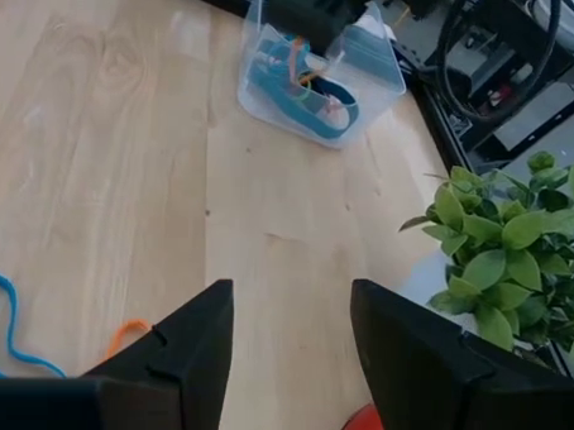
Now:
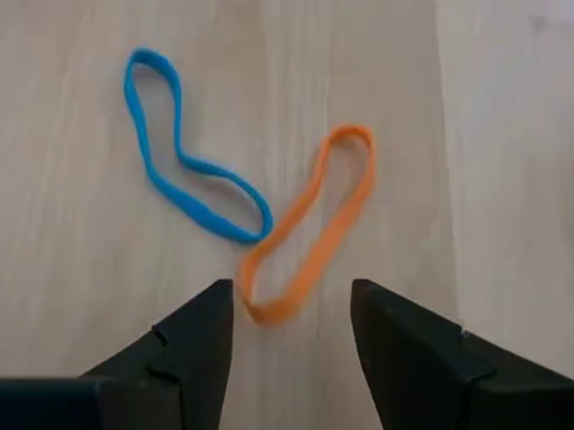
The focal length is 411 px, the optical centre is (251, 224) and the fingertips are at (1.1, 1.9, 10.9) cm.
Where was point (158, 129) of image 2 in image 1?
out of view
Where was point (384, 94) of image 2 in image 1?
[165, 292]
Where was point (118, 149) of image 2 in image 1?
out of view
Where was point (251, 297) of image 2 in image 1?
out of view
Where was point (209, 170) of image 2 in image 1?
[32, 360]
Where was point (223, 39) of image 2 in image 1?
[53, 258]
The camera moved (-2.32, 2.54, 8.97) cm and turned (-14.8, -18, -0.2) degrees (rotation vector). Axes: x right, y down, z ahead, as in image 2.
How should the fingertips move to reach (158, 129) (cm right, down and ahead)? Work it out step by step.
In image 1: out of view, so can't triangulate
Depth ≈ 13.2 cm
Right of the camera = (x - centre x) × depth / focal length = (158 - 251) × 13.2 / 411 = -3.0 cm
Down from the camera = (y - centre y) × depth / focal length = (129 - 224) × 13.2 / 411 = -3.1 cm
From the fingertips = (right, down, depth) - fingertips = (-3.0, -3.1, 13.2) - (1.1, 1.9, 10.9) = (-4.1, -5.0, 2.3) cm
If I closed now, would that point be between the fingertips? no
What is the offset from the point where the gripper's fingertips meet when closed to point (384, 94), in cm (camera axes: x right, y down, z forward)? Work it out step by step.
In image 1: (165, 292)
Lens distortion: small
With the camera's turn undone = (165, 292) rotated by (14.8, 18, 0.2) degrees = (296, 184)
Disparity in y = 184 - 94 = 90 px
Pixels from centre = 184 - 224 = -40 px
Depth = (focal length × move down - pixels from centre × move ahead) / disparity = (411 × 2.54 - (-40) × 8.97) / 90 = (1043.94 - (-358.8)) / 90 = 1402.74 / 90 = 15.6 cm
Right of the camera = (x - centre x) × depth / focal length = (384 - 251) × 15.6 / 411 = 5.0 cm
Down from the camera = (y - centre y) × depth / focal length = (94 - 224) × 15.6 / 411 = -4.9 cm
From the fingertips = (right, down, depth) - fingertips = (5.0, -4.9, 15.6) - (1.1, 1.9, 10.9) = (3.9, -6.8, 4.7) cm
If I closed now, would that point be between the fingertips? no
